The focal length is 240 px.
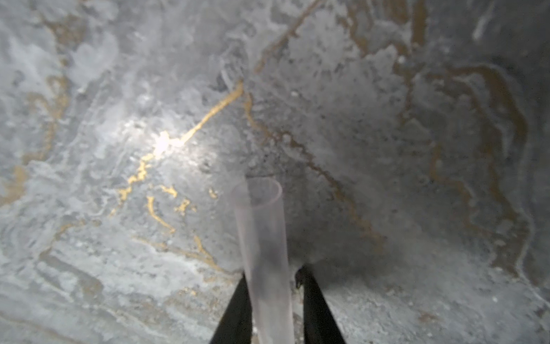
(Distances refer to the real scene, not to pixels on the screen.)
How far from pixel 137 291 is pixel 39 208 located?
45 millimetres

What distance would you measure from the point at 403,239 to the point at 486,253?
0.032 meters

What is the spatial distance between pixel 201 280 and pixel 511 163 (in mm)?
112

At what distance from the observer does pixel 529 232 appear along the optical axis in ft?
0.263

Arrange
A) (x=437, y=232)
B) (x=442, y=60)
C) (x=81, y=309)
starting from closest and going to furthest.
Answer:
(x=442, y=60)
(x=437, y=232)
(x=81, y=309)

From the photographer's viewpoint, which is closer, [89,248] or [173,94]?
[173,94]

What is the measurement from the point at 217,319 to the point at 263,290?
3.9cm

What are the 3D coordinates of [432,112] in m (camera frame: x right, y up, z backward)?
(0.043, 0.015, -0.063)

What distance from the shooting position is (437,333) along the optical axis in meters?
0.109

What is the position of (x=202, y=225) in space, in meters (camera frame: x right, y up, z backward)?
(-0.025, -0.017, -0.084)

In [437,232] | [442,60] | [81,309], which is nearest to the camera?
[442,60]

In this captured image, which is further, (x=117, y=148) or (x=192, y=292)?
(x=192, y=292)

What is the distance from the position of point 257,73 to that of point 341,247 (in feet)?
0.205

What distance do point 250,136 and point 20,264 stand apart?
0.341ft

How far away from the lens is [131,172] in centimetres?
7.5

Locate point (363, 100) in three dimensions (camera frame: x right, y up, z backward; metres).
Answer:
(0.024, 0.018, -0.062)

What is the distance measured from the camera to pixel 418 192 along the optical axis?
7.5 centimetres

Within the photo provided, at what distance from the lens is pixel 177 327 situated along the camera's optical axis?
0.113 meters

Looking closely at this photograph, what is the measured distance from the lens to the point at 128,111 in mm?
66

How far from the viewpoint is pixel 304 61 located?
0.058m

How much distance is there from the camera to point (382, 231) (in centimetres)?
8.2

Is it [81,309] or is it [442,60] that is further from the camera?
[81,309]

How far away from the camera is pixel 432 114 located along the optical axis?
63mm
